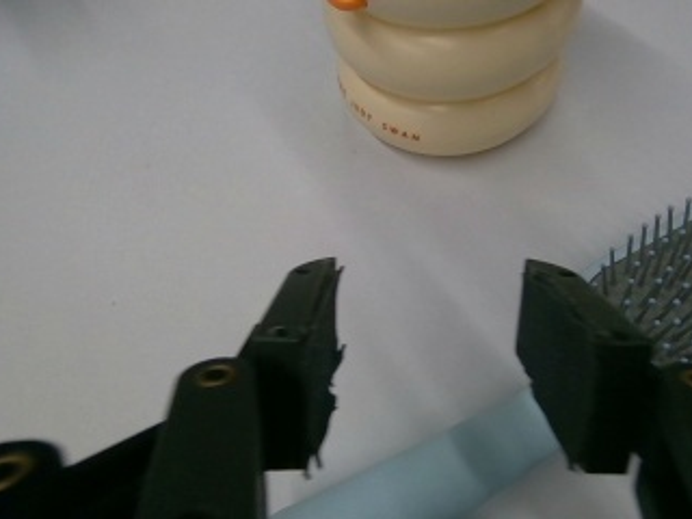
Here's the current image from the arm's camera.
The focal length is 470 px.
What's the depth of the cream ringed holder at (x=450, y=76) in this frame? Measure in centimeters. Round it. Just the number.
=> 17
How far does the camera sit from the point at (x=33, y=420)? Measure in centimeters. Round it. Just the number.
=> 19
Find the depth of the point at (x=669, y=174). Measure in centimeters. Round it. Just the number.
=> 19
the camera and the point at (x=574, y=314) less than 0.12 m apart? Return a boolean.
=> True
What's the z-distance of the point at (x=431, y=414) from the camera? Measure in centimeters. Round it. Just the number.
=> 16
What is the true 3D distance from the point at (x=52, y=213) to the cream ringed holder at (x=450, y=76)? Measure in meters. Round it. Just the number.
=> 0.20
